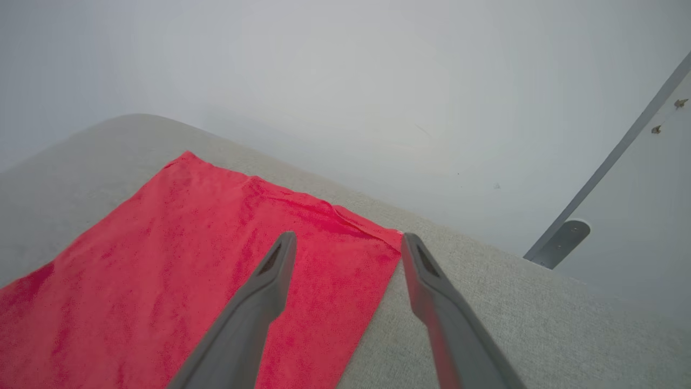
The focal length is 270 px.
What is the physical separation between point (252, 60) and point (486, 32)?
0.397 meters

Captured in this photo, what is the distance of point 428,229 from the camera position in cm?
31.7

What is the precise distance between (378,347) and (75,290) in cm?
28.6

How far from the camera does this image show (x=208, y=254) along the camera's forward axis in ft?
0.888

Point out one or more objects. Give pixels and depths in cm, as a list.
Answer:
- pale wall (324,81): 45.9 cm

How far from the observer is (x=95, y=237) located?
0.926 feet

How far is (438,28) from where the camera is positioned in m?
0.323

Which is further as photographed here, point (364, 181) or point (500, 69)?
point (364, 181)

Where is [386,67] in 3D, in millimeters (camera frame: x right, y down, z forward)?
(62, -186, 391)

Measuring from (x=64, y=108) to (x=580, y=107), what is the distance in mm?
1347

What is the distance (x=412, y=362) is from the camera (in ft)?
0.686

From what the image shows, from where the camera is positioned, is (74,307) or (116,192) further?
(116,192)

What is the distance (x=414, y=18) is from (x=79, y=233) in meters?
0.468

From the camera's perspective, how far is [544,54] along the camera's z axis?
0.941 feet

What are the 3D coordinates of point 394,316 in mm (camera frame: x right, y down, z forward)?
(44, 108, 234)

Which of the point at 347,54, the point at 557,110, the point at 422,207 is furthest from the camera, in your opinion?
the point at 422,207

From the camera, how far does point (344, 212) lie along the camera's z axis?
32.6 cm

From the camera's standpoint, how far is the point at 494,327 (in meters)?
0.232
